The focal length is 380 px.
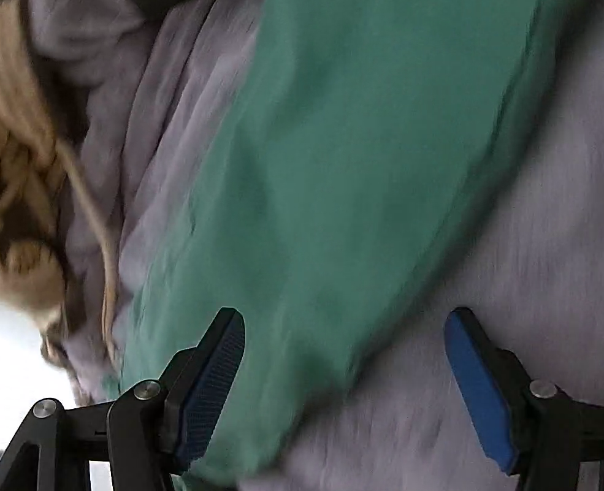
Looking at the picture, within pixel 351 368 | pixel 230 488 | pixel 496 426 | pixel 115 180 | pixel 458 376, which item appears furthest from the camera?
pixel 115 180

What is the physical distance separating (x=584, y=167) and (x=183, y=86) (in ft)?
1.06

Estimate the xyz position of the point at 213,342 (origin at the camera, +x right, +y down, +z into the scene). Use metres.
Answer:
(-0.026, 0.028, 0.104)

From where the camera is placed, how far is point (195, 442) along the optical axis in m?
0.08

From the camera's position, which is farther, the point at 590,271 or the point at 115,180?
the point at 115,180

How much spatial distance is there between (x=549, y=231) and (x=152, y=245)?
1.057 ft

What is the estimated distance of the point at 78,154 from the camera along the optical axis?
1.239 ft

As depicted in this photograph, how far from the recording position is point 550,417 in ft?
0.20

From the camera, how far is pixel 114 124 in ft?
1.17

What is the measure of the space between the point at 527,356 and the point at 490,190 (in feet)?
0.17

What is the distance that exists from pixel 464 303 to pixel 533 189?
0.138ft

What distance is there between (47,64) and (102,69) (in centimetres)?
6.4

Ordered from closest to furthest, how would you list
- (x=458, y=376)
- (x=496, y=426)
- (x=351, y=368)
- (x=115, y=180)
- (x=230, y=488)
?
1. (x=496, y=426)
2. (x=458, y=376)
3. (x=351, y=368)
4. (x=230, y=488)
5. (x=115, y=180)

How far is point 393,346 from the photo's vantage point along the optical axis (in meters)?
0.13

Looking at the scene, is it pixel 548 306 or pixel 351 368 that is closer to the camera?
pixel 548 306

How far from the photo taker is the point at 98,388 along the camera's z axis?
0.68m

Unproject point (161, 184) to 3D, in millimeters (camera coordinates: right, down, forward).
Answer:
(-131, -54, 333)

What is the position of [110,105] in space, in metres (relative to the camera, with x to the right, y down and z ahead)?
(-0.208, -0.143, 0.347)

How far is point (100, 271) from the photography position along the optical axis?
1.485 feet

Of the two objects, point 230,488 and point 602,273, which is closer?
point 602,273

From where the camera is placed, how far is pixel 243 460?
0.19 meters

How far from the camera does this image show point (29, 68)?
0.27 meters

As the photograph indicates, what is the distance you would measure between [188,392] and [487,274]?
0.09 meters
